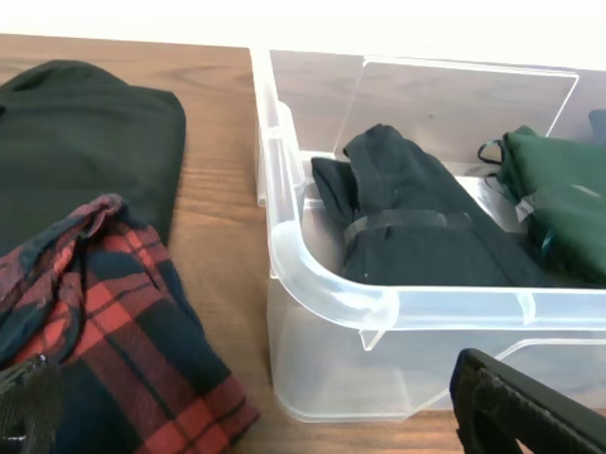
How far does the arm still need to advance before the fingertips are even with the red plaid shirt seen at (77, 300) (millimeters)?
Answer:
Roughly 86 mm ahead of the tips.
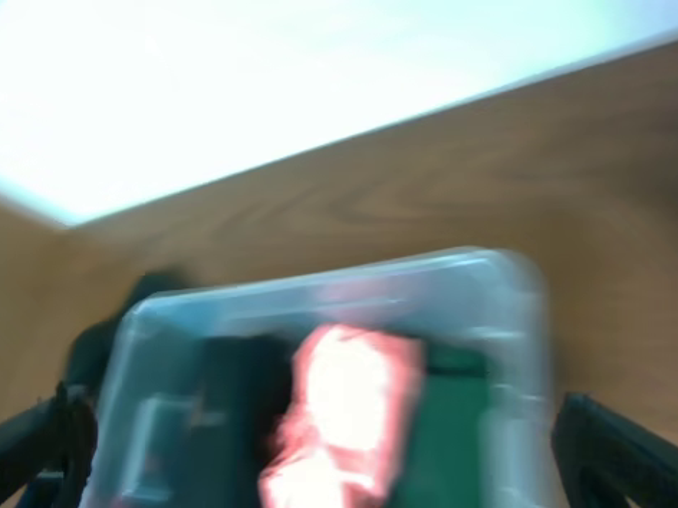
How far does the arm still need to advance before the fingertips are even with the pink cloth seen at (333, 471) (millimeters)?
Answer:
Roughly 176 mm ahead of the tips.
